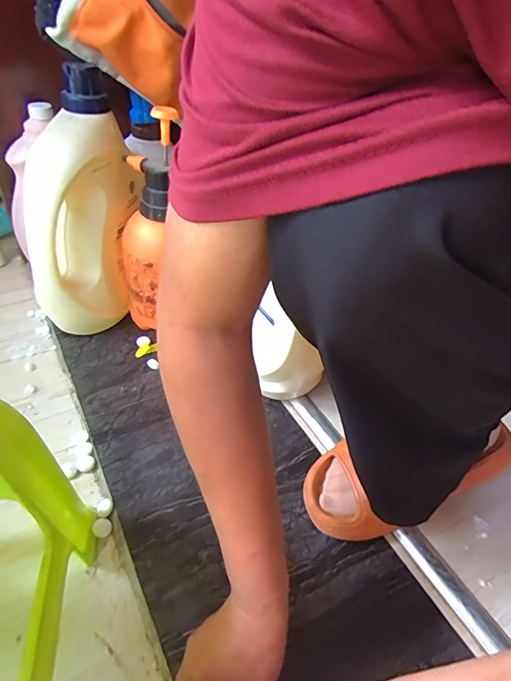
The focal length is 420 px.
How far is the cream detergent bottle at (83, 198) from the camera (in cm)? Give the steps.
Endpoints: (96, 69), (65, 332)
Real size ~ 38.3 cm
Size in pixels = sqrt((96 - 65)**2 + (332 - 69)**2) = 265 px
Distance from the camera = focal length * real size / size in pixels = 420 * 38.3 / 265 = 60.7 cm
